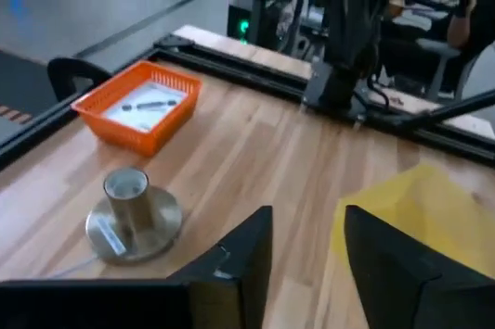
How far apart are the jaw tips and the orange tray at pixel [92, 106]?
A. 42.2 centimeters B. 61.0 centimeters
A.
